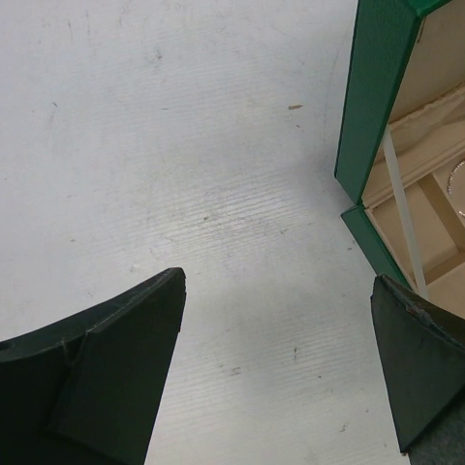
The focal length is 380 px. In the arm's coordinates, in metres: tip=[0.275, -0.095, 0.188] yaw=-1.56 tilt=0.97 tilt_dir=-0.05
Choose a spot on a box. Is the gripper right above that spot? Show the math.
Box: pixel (453, 73)
Spot straight below the gripper: (268, 274)
Gap right in the image ≈ 0.091 m
Gap up in the image ≈ 0.106 m
Image right, in the arm's axes = (cos(yaw), sin(yaw)) = (cos(-1.56), sin(-1.56)) = (0.011, -1.000)
Image up, in the arm's axes = (-sin(yaw), cos(yaw)) = (1.000, 0.011)
Move = gap right × image right + gap up × image up = 0.091 × (0.011, -1.000) + 0.106 × (1.000, 0.011) = (0.107, -0.090) m
Target = tip + move = (0.275, -0.095) + (0.107, -0.090) = (0.382, -0.185) m
Length of the move = √(0.107² + (-0.090)²) = 0.140 m
Lined up (within 0.02 m)? 0.140 ≥ 0.02, so no
